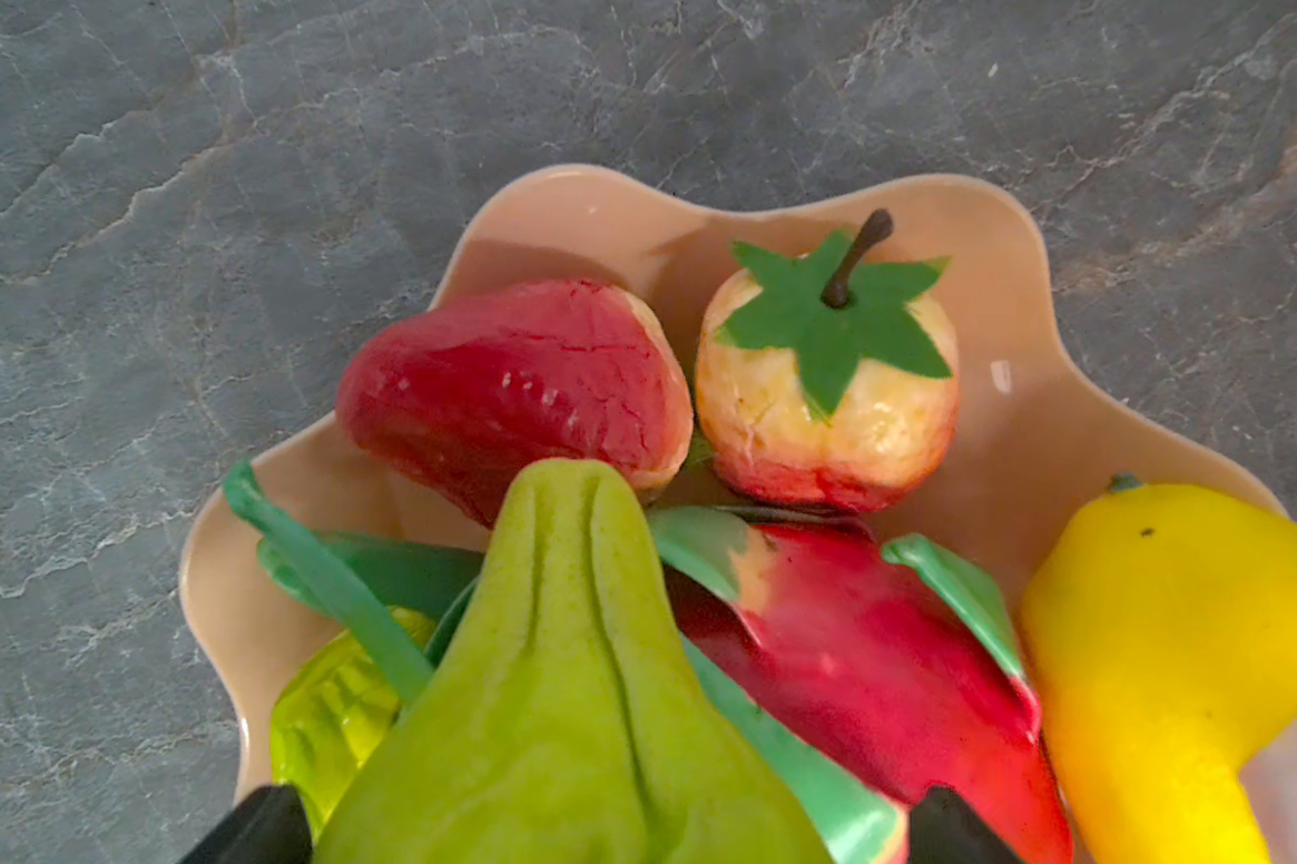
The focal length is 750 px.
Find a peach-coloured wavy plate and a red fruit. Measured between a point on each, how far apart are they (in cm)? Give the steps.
Peach-coloured wavy plate: at (1049, 434), depth ≈ 18.5 cm
Red fruit: at (530, 373), depth ≈ 13.2 cm
Difference across the image ≈ 12.4 cm
Depth difference = 18.5 - 13.2 = 5.3 cm
Distance = √(difference across the image² + depth difference²) = √(12.4² + 5.3²) = 13.5 cm
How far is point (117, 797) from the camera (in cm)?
22.2
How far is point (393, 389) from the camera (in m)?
0.129
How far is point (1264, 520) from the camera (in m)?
0.137
